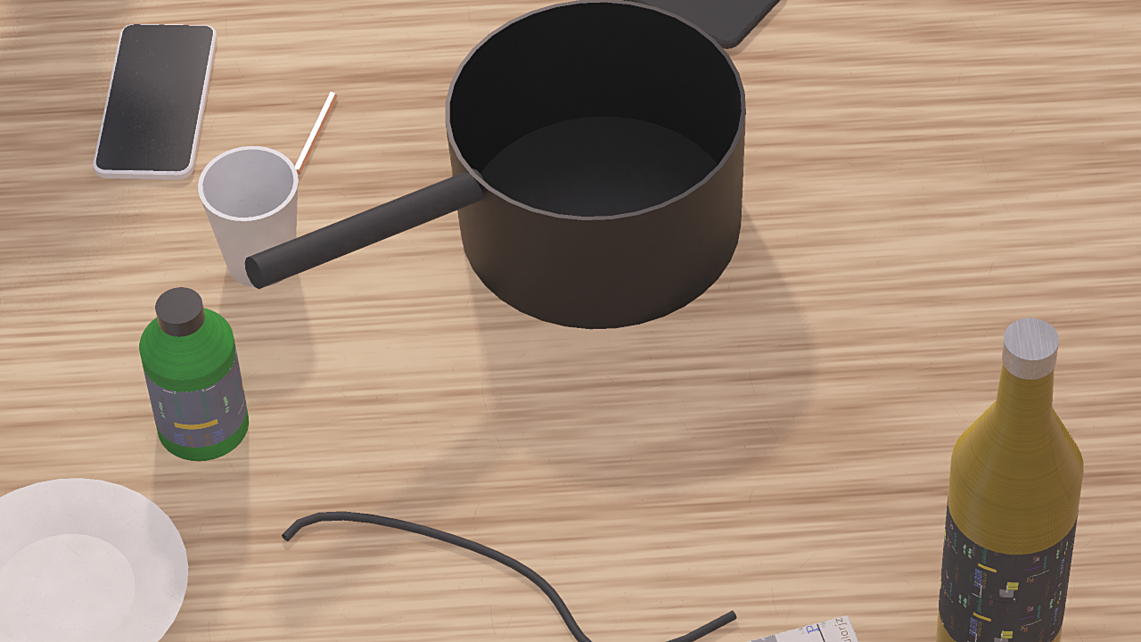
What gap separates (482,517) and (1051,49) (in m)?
0.568

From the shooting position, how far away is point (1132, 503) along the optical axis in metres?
2.102

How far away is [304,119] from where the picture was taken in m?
2.341

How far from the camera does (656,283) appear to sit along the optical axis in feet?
7.160

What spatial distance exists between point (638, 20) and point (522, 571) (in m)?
0.408

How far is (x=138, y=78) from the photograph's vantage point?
7.748ft

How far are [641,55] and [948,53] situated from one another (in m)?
0.237

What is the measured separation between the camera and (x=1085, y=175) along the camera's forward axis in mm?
2280

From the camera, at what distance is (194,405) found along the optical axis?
2.106 m

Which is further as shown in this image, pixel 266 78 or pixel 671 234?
pixel 266 78

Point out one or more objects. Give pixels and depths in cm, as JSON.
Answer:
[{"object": "bottle", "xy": [193, 378], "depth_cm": 208.6}]

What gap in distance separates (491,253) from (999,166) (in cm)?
36.9

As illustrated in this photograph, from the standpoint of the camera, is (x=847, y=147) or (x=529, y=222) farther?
(x=847, y=147)

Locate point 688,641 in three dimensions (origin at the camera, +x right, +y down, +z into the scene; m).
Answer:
(0.073, 0.199, 2.043)

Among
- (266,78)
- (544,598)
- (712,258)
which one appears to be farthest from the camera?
(266,78)

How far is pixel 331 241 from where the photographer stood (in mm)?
2091

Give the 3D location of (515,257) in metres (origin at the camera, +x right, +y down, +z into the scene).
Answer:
(-0.036, -0.042, 2.175)

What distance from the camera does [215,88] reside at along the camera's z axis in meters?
2.364
